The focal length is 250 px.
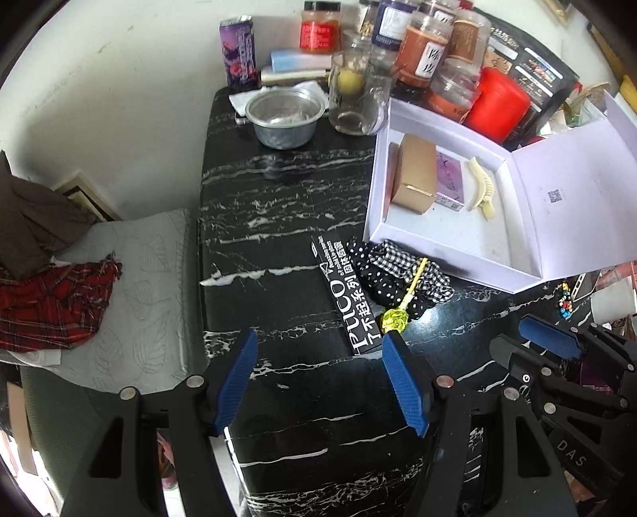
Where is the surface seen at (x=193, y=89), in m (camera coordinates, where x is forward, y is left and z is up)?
(0.340, 0.246, 0.356)

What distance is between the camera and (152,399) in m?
0.063

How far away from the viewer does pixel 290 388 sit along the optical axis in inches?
7.91

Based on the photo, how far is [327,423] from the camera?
7.55 inches

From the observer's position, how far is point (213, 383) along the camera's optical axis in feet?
0.240

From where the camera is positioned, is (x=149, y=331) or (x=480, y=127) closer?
(x=480, y=127)

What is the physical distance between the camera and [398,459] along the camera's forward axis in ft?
0.590

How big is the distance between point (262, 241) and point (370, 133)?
19.2 cm

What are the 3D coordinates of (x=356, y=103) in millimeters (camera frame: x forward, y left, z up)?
(248, -48, 203)

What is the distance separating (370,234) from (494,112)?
0.321 meters

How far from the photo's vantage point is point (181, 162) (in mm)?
507

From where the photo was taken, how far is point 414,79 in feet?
0.807

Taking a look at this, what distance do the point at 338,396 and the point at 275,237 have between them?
0.168m

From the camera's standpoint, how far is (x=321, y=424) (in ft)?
0.626

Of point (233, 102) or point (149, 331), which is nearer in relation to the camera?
point (233, 102)

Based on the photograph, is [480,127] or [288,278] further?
[480,127]

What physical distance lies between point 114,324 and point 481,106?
35.08 inches

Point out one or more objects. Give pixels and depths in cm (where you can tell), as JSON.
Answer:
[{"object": "purple can", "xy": [239, 52]}, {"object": "long black PUCO box", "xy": [346, 294], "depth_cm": 21.4}, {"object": "red canister", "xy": [498, 103]}, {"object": "open lavender box", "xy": [458, 239], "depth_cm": 26.3}, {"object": "glass mug", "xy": [354, 100]}, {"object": "metal bowl", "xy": [285, 117], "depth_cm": 30.0}]
